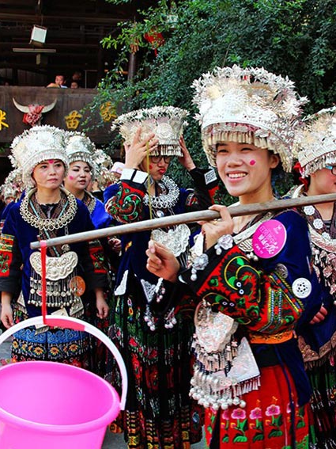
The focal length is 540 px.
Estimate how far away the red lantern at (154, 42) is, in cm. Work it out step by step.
Edge pixels: (144, 33), (157, 54)
Actual size ≈ 29.8 cm
Size in the image = √((157 - 144)² + (54 - 33)²) = 25 px
Distance from the camera = focal length · actual size / size in the image = 540 · 29.8 / 25 = 643.7 cm
